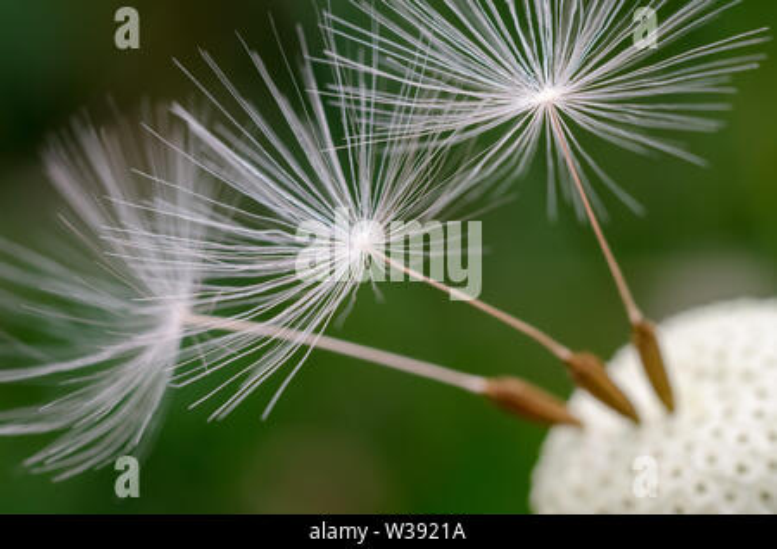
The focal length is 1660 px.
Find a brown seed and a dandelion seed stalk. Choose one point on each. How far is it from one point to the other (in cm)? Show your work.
Brown seed: pixel (529, 403), depth ≈ 5.1 cm
Dandelion seed stalk: pixel (444, 375), depth ≈ 4.9 cm
Difference across the image ≈ 0.3 cm
Depth difference = 5.1 - 4.9 = 0.2 cm
Straight-line distance = √(difference across the image² + depth difference²) = √(0.3² + 0.2²) = 0.4 cm
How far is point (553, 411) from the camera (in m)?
0.053
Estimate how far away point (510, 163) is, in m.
0.048
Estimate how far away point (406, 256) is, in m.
0.049
